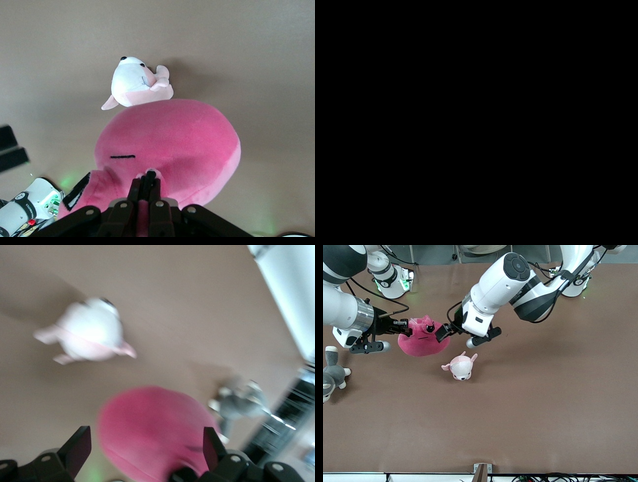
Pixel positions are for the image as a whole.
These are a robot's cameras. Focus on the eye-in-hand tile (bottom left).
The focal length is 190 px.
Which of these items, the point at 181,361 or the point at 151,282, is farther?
the point at 181,361

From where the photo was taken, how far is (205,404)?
80.8 cm

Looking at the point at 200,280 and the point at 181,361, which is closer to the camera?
the point at 200,280

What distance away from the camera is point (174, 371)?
65.3 cm

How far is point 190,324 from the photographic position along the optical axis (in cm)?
60.4

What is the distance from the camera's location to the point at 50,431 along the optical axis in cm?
53.3

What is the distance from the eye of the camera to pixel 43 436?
0.531m

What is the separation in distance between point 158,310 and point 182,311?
8.1cm

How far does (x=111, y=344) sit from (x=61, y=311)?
0.596ft

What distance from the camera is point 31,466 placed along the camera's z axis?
0.102m

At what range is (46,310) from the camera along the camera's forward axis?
41.2 centimetres

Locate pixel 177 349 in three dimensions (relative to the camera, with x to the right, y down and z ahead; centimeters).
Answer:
(6.1, -5.2, 62.1)

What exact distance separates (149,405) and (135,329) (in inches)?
13.66

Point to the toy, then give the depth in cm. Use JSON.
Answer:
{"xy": [152, 433], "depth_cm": 19.2}

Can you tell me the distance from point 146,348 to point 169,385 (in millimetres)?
178

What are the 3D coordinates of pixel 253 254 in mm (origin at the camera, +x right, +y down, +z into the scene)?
(300, -351, 602)

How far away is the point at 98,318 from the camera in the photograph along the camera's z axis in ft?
1.044

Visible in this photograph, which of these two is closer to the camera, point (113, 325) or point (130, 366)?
point (113, 325)
